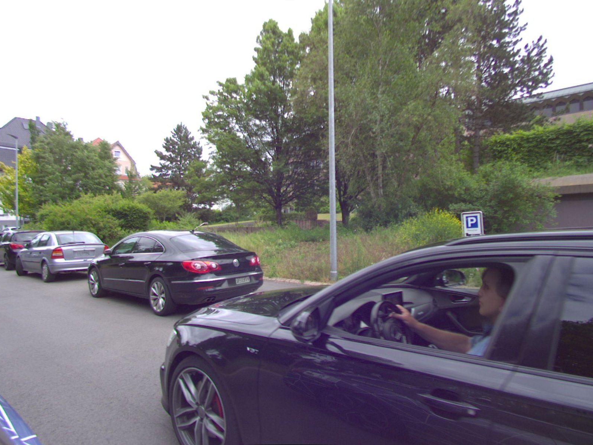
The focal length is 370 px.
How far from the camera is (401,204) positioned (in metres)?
12.0

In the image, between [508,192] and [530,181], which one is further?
[508,192]

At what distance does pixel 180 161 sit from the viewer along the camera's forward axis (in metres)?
44.4

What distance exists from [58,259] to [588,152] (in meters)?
18.7

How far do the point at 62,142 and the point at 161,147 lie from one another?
1168 cm

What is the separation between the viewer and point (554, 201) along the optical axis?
36.6 feet

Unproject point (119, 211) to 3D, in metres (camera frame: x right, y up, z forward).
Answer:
(-11.59, 0.72, 24.04)

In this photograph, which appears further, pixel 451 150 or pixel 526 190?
pixel 451 150

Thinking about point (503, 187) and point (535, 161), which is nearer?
point (503, 187)

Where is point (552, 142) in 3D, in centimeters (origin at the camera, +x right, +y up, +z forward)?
(1049, 316, 1526)

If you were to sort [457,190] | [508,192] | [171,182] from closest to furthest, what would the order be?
[508,192] → [457,190] → [171,182]

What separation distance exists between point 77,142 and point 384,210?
3681cm

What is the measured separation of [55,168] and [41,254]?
26.9 meters

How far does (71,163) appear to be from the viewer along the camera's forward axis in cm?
3634

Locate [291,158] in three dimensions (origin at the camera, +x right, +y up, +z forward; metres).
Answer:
(-0.23, 3.09, 18.37)

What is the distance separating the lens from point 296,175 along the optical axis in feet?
61.5

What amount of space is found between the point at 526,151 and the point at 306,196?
35.5ft

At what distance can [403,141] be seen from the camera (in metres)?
12.2

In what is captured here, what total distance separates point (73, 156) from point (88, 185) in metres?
2.93

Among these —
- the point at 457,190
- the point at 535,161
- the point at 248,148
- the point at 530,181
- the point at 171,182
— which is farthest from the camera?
the point at 171,182

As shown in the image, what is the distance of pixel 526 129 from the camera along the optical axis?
63.2ft

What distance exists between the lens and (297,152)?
19.1 m

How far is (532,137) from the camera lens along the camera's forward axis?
1541 centimetres
